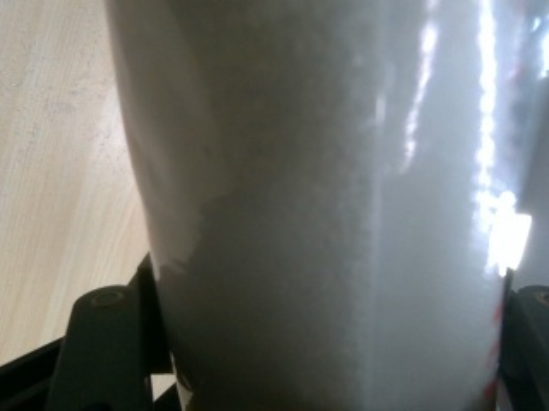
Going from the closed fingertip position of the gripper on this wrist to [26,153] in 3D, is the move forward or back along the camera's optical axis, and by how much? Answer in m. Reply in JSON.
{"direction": "forward", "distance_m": 0.070}

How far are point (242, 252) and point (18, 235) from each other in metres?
0.19

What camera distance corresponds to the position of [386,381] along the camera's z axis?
0.202ft

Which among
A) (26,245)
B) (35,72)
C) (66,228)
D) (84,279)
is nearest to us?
(35,72)

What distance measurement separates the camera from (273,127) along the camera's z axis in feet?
0.17

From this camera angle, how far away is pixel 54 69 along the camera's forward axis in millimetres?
183

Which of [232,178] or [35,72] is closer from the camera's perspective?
[232,178]

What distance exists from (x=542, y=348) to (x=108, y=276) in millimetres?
285

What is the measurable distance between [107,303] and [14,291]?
17.2 centimetres

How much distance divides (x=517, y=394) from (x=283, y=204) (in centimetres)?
5.8

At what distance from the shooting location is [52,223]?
21.3cm

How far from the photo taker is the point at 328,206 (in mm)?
54

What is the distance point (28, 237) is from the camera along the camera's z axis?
200 millimetres

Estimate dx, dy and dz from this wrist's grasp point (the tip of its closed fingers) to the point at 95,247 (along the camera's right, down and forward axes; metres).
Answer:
(-0.133, 0.023, 0.147)

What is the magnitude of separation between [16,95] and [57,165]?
46mm

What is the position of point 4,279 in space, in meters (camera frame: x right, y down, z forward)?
(-0.142, 0.039, 0.193)

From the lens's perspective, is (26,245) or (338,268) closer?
(338,268)

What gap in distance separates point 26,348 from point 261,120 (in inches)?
9.82

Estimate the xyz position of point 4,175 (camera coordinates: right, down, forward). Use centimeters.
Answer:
(-12.9, -1.4, 17.5)

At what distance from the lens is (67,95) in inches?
7.71

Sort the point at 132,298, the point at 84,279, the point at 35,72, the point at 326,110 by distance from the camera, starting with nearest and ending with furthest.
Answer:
the point at 326,110 → the point at 132,298 → the point at 35,72 → the point at 84,279

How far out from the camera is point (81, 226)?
239mm

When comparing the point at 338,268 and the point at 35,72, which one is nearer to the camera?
the point at 338,268

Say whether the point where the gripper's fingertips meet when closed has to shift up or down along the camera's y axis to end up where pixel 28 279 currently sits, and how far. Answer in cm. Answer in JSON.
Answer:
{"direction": "down", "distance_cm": 3.6}

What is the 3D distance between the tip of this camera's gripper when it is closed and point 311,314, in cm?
5.5

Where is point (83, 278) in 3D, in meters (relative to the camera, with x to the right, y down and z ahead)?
(-0.133, 0.051, 0.256)

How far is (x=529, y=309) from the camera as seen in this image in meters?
0.07
